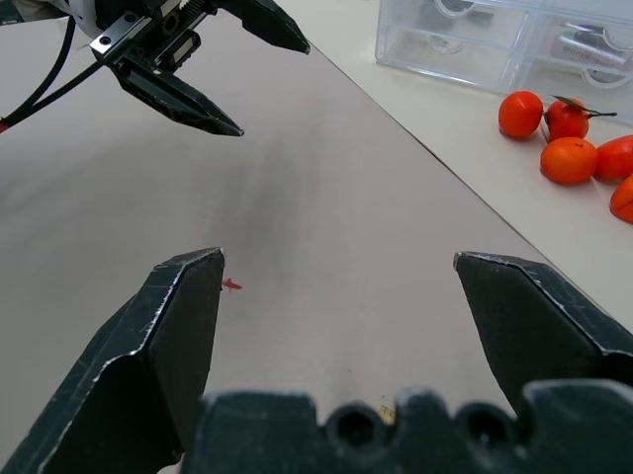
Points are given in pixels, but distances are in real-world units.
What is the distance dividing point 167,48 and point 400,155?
0.697 ft

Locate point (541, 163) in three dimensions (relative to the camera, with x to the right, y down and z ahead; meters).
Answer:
(0.197, -0.063, 0.337)

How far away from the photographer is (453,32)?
39.9 centimetres

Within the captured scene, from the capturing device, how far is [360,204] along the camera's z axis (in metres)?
0.319

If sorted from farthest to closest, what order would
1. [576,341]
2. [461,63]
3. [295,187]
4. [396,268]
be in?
[461,63]
[295,187]
[396,268]
[576,341]

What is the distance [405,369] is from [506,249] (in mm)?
128

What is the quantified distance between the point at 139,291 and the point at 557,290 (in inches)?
2.90

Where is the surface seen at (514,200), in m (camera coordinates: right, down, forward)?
(0.165, -0.029, 0.322)

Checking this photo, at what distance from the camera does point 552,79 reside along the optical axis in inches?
15.07

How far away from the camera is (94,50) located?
0.662 ft

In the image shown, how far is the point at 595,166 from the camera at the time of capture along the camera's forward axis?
320mm

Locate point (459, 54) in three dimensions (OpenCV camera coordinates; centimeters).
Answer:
(15.3, -19.0, 40.9)

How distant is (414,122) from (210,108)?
241 millimetres

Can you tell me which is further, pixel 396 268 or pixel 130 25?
pixel 396 268

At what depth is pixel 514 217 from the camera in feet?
1.017

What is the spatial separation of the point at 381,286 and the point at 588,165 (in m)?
0.203

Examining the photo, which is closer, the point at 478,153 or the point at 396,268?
the point at 396,268

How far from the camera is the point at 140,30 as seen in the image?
0.685 ft

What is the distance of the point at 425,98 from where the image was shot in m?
0.413

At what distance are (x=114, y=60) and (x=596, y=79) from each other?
0.406 m

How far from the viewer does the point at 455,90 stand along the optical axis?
0.422m

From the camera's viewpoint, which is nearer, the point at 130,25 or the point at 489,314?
the point at 489,314

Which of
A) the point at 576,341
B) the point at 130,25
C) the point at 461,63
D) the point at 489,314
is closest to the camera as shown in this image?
the point at 576,341
